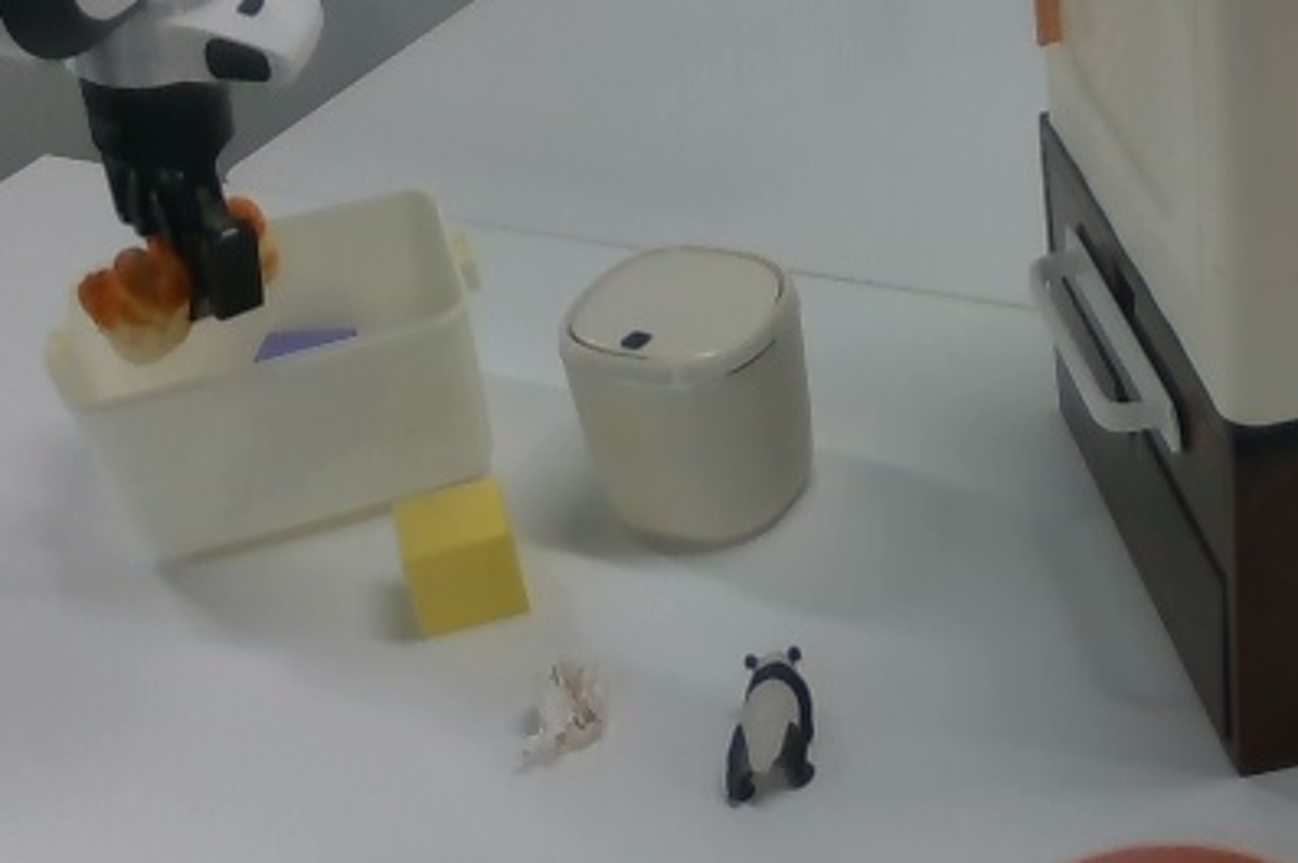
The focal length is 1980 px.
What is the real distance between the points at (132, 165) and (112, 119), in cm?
2.8
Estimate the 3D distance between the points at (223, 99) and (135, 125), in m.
0.05
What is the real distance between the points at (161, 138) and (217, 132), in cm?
3.2
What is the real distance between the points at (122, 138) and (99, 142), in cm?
2.1
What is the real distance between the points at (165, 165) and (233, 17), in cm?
9.6
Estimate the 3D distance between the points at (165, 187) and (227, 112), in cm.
5.6
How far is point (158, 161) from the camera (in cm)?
106.0
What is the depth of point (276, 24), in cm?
102.8
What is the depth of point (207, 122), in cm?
106.4
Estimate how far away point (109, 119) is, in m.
1.05
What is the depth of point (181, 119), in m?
1.05
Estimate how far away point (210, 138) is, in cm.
107.0
